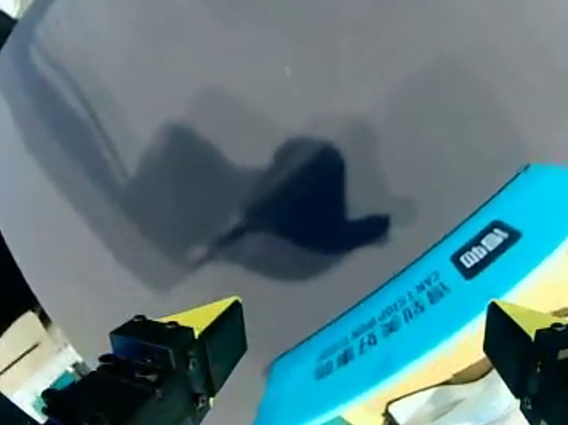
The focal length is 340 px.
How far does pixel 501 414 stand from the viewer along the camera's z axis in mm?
236

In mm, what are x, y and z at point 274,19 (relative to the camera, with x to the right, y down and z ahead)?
(-18, -188, 296)

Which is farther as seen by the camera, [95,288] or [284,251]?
[95,288]

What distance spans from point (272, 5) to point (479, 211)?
29.5 centimetres

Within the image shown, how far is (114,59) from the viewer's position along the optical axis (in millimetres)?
338

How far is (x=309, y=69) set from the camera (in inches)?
11.79

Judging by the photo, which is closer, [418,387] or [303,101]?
[303,101]

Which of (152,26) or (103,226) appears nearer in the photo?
(152,26)

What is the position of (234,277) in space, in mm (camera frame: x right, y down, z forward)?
(-55, 69, 357)

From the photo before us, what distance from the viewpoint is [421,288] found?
0.263 m

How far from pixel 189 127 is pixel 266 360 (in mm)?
272

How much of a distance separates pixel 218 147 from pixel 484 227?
26.4cm

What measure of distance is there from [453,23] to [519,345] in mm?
308

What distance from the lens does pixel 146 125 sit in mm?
343

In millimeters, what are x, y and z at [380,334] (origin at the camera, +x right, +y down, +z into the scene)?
(73, 101, 254)

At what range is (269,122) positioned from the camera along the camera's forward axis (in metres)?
0.317

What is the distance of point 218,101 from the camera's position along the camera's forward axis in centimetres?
32.3

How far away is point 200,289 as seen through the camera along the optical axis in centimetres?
36.9

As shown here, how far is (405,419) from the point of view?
1.055 feet

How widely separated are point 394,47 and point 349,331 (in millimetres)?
275

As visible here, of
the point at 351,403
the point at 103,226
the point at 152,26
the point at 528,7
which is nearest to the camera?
the point at 351,403

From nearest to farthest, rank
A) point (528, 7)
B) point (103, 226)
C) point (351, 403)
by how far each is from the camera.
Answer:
point (351, 403)
point (528, 7)
point (103, 226)

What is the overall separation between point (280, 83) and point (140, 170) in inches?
7.21
